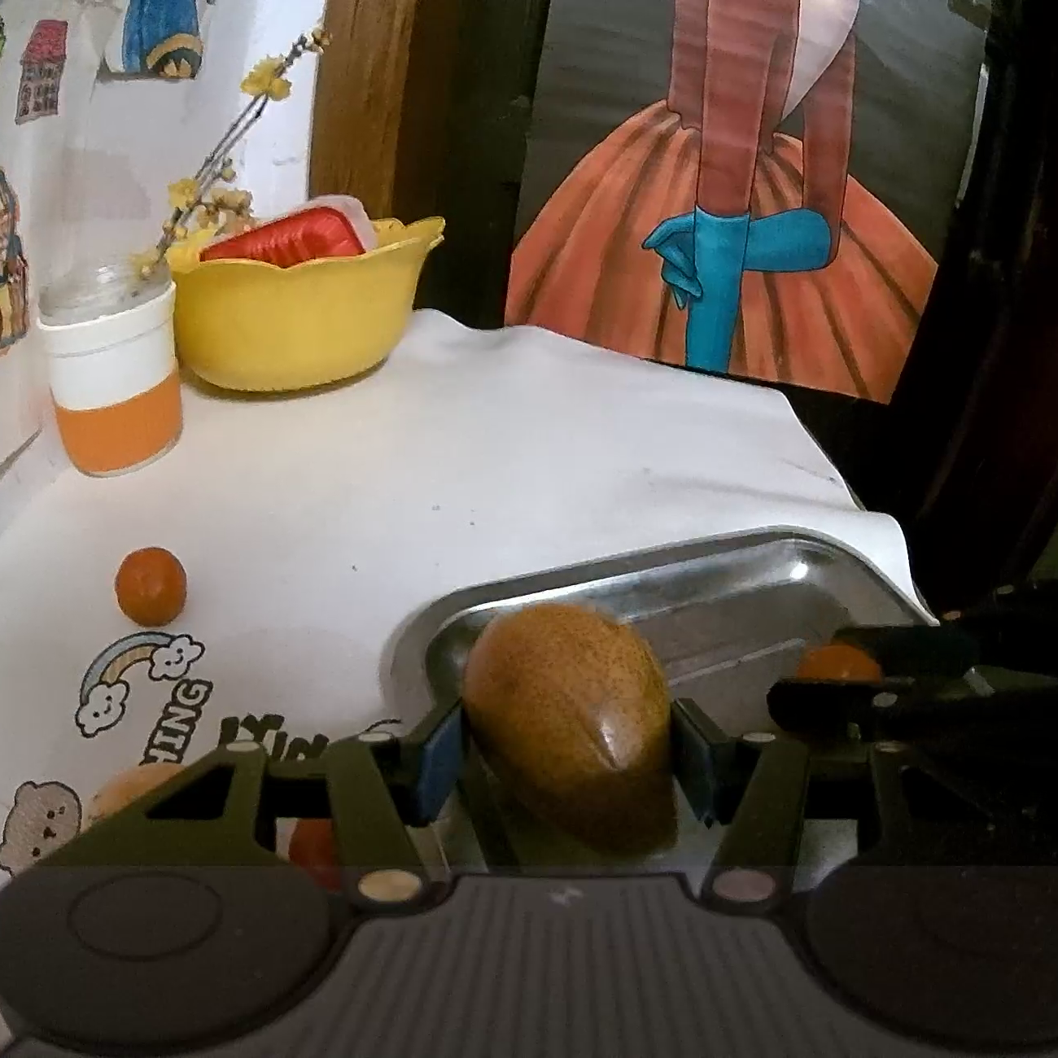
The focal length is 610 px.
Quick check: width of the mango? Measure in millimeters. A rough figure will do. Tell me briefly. About 45 mm, judging by the image.
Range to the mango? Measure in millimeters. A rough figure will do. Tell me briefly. 124 mm, roughly.
